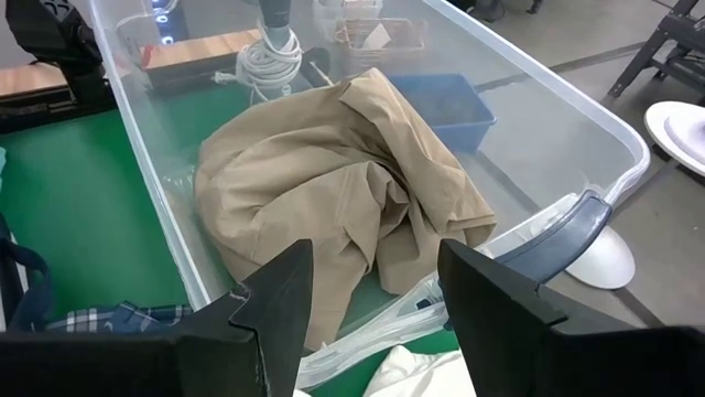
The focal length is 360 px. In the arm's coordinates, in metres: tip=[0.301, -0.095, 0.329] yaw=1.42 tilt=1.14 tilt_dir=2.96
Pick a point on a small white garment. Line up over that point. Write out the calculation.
Small white garment: pixel (412, 374)
Where the gripper would land: (365, 342)
Error right in the picture ≈ 0.073 m
Error up in the picture ≈ 0.065 m (measured in the arm's xy plane; from this camera angle, the point appears below the landing spot)
Picture right, in the arm's axes = (cos(yaw), sin(yaw)) = (cos(1.42), sin(1.42)) = (0.150, 0.989)
Picture up, in the arm's axes = (-sin(yaw), cos(yaw)) = (-0.989, 0.150)
Move = error right · picture right + error up · picture up = 0.073 · (0.150, 0.989) + 0.065 · (-0.989, 0.150) = (-0.053, 0.082) m
New position = tip + move = (0.301, -0.095) + (-0.053, 0.082) = (0.248, -0.013) m
Length of the move = √((-0.053)² + 0.082²) = 0.098 m
Lined up before the move (within 0.02 m)? 0.098 ≥ 0.02, so no
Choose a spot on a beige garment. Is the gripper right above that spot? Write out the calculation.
Beige garment: pixel (328, 169)
Where the gripper would land: (365, 342)
Error right in the picture ≈ -0.024 m
Error up in the picture ≈ 0.223 m
Picture right, in the arm's axes = (cos(yaw), sin(yaw)) = (cos(1.42), sin(1.42)) = (0.150, 0.989)
Picture up, in the arm's axes = (-sin(yaw), cos(yaw)) = (-0.989, 0.150)
Move = error right · picture right + error up · picture up = -0.024 · (0.150, 0.989) + 0.223 · (-0.989, 0.150) = (-0.224, 0.010) m
New position = tip + move = (0.301, -0.095) + (-0.224, 0.010) = (0.077, -0.085) m
Length of the move = √((-0.224)² + 0.010²) = 0.224 m
Lined up (within 0.02 m)? 0.224 ≥ 0.02, so no
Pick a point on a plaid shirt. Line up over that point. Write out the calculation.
Plaid shirt: pixel (126, 319)
Where the gripper would land: (365, 342)
Error right in the picture ≈ -0.207 m
Error up in the picture ≈ 0.090 m
Picture right, in the arm's axes = (cos(yaw), sin(yaw)) = (cos(1.42), sin(1.42)) = (0.150, 0.989)
Picture up, in the arm's axes = (-sin(yaw), cos(yaw)) = (-0.989, 0.150)
Move = error right · picture right + error up · picture up = -0.207 · (0.150, 0.989) + 0.090 · (-0.989, 0.150) = (-0.120, -0.191) m
New position = tip + move = (0.301, -0.095) + (-0.120, -0.191) = (0.181, -0.286) m
Length of the move = √((-0.120)² + (-0.191)²) = 0.226 m
Lined up before the move (within 0.02 m)? 0.226 ≥ 0.02, so no
